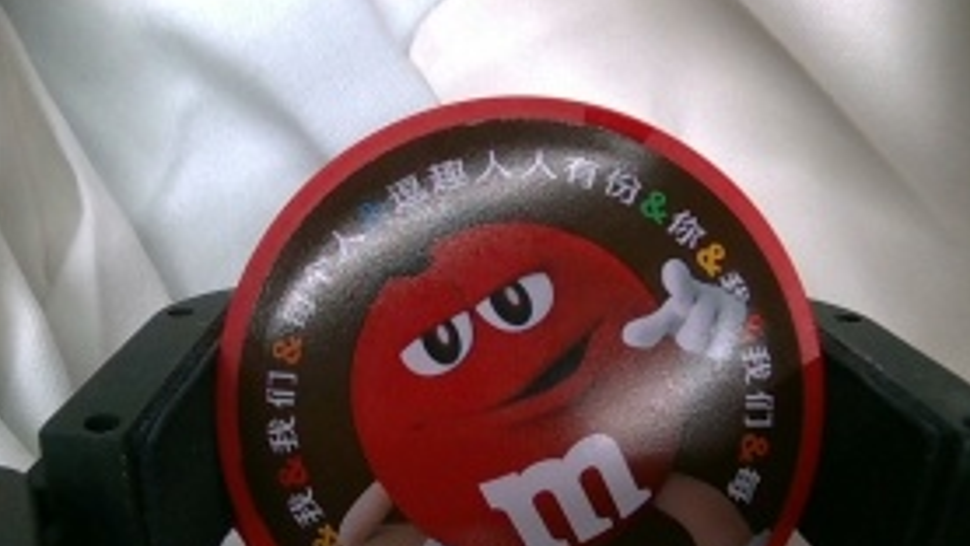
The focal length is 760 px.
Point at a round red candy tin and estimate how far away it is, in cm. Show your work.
Location: (520, 358)
Endpoints: (218, 399), (821, 399)
Span in the image = 821 - 218 = 603 px
Real span ~ 6.2 cm
Distance from the camera = focal length * real span / span in the image = 760 * 6.2 / 603 = 7.8 cm
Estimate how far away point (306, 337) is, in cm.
7.6
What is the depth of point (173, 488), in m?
0.07
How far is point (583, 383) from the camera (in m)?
0.07
